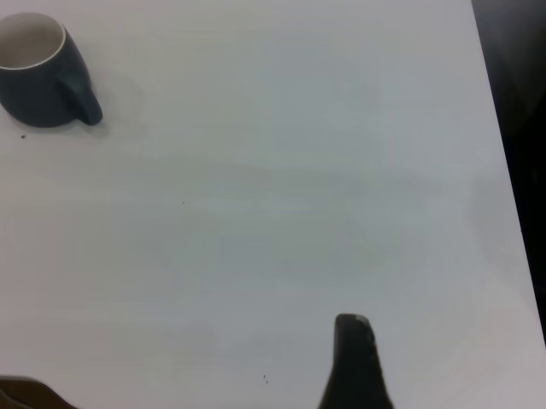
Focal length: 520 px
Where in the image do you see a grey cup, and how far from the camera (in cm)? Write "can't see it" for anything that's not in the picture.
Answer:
(38, 80), 49.4 cm
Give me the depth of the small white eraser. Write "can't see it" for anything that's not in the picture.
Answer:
can't see it
